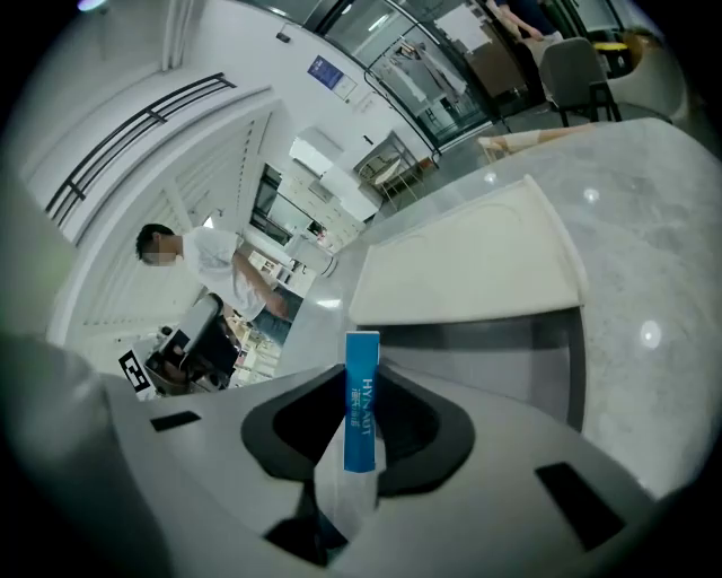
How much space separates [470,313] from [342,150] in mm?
3024

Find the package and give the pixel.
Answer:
(361,396)

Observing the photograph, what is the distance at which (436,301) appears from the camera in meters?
0.154

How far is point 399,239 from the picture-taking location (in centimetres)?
24.9

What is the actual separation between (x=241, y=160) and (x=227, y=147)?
0.886 metres

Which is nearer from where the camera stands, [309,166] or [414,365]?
[414,365]

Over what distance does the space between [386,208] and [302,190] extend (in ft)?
5.048

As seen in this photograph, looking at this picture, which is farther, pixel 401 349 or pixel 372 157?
pixel 372 157

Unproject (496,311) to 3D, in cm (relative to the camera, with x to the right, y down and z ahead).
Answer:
(10.2, 2.0, 10.8)

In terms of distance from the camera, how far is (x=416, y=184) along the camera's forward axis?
2108 millimetres

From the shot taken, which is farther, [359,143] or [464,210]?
[359,143]

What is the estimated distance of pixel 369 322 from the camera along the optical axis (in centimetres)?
20.9

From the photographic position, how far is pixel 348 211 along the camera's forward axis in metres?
2.865

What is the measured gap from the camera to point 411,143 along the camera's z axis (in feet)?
6.276

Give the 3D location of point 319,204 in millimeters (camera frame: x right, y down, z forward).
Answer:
(-757, -1456, 2945)

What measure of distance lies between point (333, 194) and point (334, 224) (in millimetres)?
761

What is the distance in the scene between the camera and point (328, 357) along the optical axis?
0.353 m

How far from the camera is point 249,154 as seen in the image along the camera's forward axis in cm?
257.1
